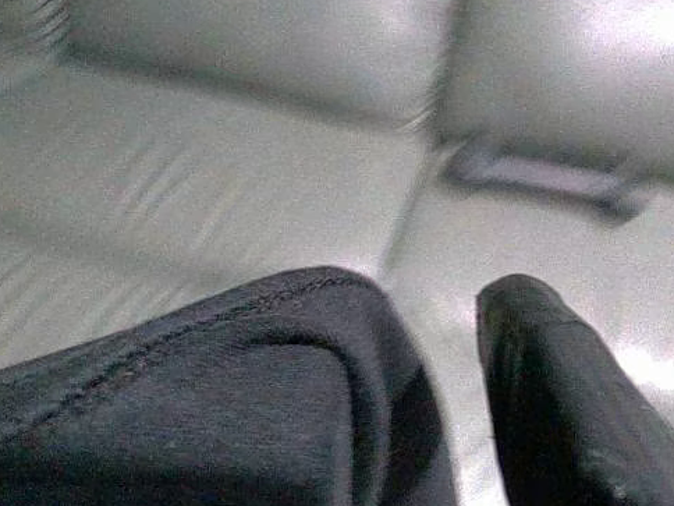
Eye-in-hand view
**Question:** Guess how far the spot at pixel column 666, row 91 is from the lens.
**Answer:** 59.8 cm.

**Question:** Guess how far the spot at pixel column 57, row 290 is from the lens.
**Answer:** 49.7 cm.

**Question:** Guess how far the spot at pixel column 563, row 239 is from the lens.
**Answer:** 56.7 cm.

**Question:** Guess how far the spot at pixel column 638, row 0 is from the lens.
**Answer:** 60.1 cm.

**Question:** Guess how far the spot at pixel column 135, row 350 is from the lens.
**Answer:** 6.3 cm.

